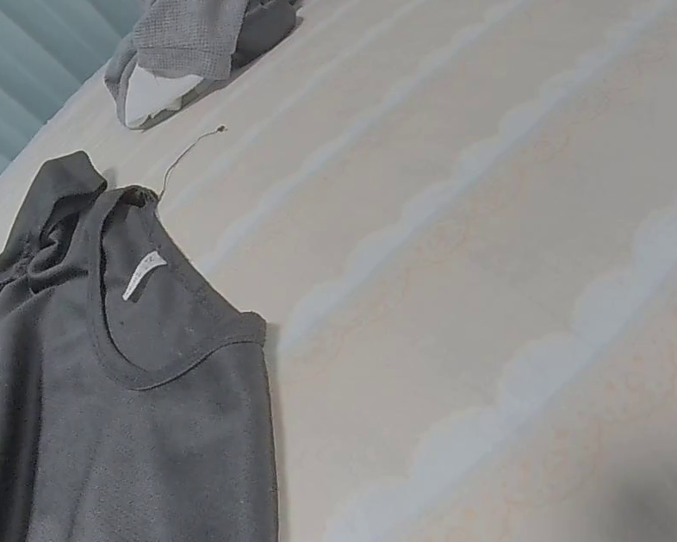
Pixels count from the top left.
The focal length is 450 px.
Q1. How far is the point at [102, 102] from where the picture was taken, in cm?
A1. 66.2 cm

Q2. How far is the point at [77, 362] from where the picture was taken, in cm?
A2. 20.8 cm

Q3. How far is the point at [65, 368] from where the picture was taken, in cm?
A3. 20.9 cm

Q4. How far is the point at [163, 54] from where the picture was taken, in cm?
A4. 36.2 cm

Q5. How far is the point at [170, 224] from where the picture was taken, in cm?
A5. 26.1 cm

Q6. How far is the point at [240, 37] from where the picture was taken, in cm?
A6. 37.6 cm

